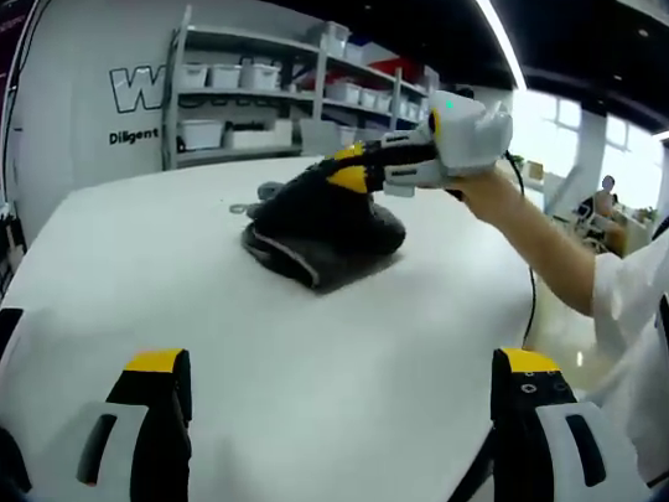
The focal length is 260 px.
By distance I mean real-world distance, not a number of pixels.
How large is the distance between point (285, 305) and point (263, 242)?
0.350 feet

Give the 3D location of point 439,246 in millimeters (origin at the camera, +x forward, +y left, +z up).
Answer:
(426, -179, 7)

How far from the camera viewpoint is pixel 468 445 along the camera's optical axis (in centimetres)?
12.6

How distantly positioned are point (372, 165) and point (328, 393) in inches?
9.07

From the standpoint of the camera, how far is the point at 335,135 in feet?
8.333

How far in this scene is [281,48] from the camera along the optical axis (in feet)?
7.031

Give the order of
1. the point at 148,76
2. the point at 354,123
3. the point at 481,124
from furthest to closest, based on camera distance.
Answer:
the point at 354,123 > the point at 148,76 > the point at 481,124

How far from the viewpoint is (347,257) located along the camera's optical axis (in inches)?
12.51

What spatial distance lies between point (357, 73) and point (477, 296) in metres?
3.814

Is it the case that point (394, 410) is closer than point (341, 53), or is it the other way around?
point (394, 410)

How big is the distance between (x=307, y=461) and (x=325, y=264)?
0.206m

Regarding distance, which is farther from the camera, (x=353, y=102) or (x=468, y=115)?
(x=353, y=102)

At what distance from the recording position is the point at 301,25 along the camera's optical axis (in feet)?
8.042

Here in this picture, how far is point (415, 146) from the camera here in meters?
0.267

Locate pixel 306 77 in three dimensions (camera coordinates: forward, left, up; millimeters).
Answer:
(2902, 380, 2265)

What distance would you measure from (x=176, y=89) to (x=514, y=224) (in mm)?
2239

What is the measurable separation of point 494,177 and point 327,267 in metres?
0.209

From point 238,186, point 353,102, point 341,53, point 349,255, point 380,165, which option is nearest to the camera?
point 380,165

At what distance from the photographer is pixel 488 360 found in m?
0.199

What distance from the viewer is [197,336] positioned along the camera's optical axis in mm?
204

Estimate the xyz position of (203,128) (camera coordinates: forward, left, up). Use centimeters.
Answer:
(198.9, 119.5, 109.5)

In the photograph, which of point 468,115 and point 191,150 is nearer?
point 468,115

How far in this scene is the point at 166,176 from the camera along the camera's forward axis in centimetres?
80.3
